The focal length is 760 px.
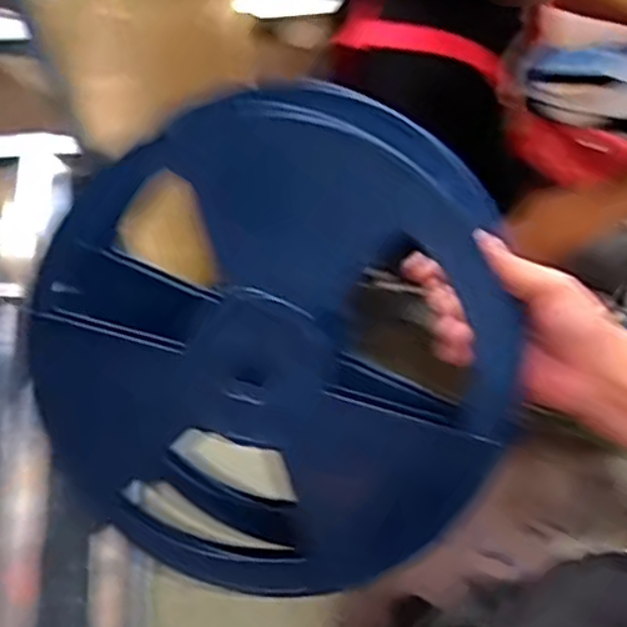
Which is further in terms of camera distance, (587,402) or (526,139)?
(526,139)

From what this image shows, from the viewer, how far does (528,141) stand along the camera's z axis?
104.0 cm

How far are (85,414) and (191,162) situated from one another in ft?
0.638

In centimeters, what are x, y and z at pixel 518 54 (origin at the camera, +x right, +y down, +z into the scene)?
(22.4, -28.3, 84.4)

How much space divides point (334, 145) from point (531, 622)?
0.910ft

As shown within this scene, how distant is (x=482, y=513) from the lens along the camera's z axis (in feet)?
4.728

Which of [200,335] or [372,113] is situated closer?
[372,113]

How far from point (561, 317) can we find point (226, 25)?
92.1cm

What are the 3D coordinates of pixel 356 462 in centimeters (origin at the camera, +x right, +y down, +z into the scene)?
(2.9, 10.1, 51.2)

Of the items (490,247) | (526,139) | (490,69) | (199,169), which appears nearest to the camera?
(490,247)

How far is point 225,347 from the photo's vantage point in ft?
1.746

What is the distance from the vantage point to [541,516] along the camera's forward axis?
1.362 m

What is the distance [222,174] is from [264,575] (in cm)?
27.7

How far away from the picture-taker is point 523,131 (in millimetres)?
1024

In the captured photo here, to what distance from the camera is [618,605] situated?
32.6cm

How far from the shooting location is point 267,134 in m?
0.463

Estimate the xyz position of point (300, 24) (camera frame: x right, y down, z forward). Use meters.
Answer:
(-0.023, -0.477, 1.262)

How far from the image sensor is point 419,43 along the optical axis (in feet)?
2.412

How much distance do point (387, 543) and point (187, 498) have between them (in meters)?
0.163

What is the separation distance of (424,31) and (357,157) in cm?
33.3

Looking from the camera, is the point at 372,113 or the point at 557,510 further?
the point at 557,510

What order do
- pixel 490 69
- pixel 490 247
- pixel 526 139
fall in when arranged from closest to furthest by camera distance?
pixel 490 247 → pixel 490 69 → pixel 526 139

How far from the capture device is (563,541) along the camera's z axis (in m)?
1.309
